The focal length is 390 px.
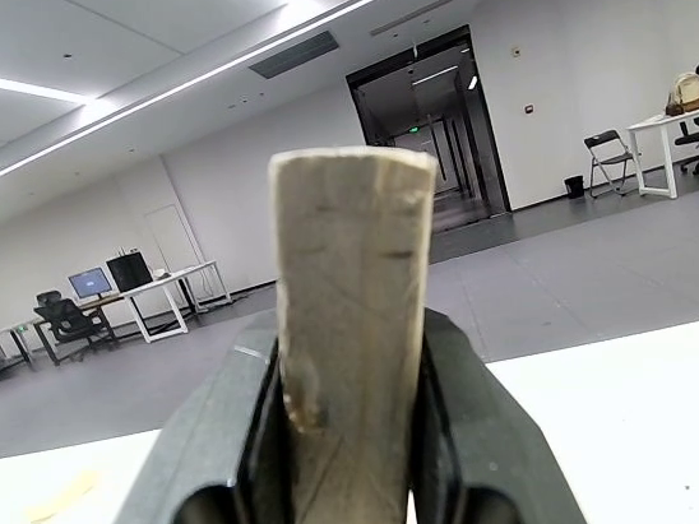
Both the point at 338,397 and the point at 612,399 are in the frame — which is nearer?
the point at 338,397

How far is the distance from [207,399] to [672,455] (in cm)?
32.8

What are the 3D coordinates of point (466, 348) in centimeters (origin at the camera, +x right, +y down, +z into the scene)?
(2.1, 1.6, 6.9)

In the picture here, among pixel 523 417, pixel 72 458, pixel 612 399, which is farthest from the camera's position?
pixel 72 458

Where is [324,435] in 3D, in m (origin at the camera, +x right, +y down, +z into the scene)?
(-0.004, 0.030, 0.064)

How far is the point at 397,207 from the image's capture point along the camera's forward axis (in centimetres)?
6.1

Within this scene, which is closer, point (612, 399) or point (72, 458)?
point (612, 399)

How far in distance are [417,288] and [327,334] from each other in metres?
0.017

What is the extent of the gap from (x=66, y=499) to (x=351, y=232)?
57.8 centimetres

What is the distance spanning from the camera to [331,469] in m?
0.066

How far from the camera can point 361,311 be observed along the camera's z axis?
0.203 ft

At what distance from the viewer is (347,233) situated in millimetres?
61

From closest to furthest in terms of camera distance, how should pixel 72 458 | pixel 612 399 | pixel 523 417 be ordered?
pixel 523 417, pixel 612 399, pixel 72 458

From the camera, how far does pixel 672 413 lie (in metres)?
0.285

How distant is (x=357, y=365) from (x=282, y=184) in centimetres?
3.1

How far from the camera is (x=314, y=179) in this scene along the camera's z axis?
0.060 meters

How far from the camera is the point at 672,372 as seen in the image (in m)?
0.325

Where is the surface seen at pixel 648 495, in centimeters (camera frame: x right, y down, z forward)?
(19.0, 14.8, 23.1)

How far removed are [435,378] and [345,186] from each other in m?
0.035

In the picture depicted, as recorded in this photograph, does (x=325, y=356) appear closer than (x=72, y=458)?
Yes

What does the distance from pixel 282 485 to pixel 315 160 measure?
5.5 cm

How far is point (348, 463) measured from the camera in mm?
65

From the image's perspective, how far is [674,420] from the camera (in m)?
0.279
